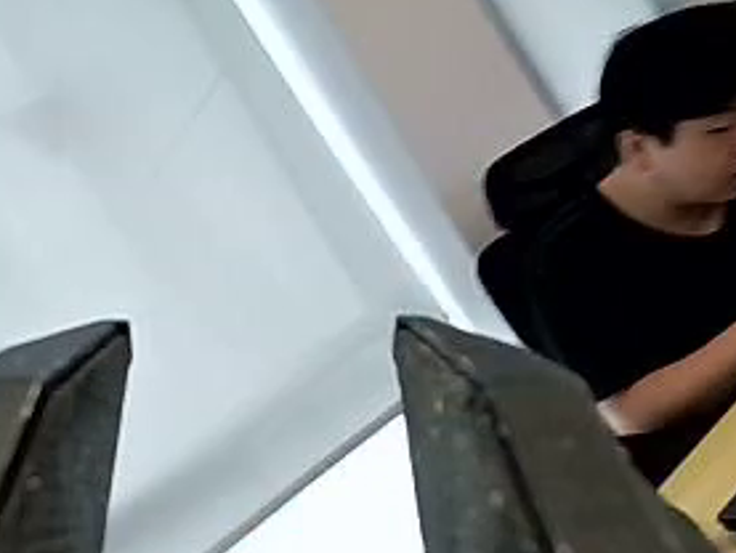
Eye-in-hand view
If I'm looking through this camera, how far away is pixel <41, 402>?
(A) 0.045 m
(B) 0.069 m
(B) 0.069 m

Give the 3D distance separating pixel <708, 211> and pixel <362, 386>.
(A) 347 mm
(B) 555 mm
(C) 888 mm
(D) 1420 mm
(C) 888 mm

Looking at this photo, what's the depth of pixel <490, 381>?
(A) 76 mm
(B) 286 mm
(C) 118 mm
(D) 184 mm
(A) 76 mm

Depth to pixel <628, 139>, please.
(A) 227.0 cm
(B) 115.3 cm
(B) 115.3 cm

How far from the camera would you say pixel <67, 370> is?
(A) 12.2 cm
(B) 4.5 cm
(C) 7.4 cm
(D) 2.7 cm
(C) 7.4 cm

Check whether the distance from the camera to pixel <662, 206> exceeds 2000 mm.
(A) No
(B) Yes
(A) No

